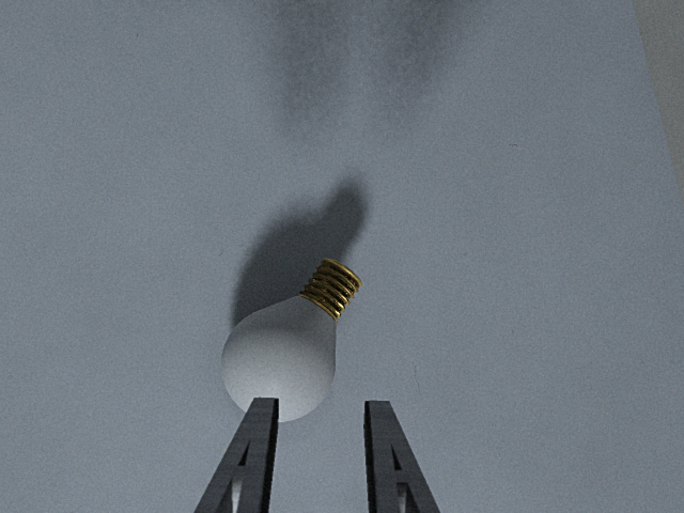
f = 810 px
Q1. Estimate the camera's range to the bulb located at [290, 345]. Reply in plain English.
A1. I'd say 21.1 cm.

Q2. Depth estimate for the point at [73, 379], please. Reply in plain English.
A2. It's about 22.2 cm away.

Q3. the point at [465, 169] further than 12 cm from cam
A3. yep

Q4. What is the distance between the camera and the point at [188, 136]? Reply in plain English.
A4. About 23.9 cm from the camera.

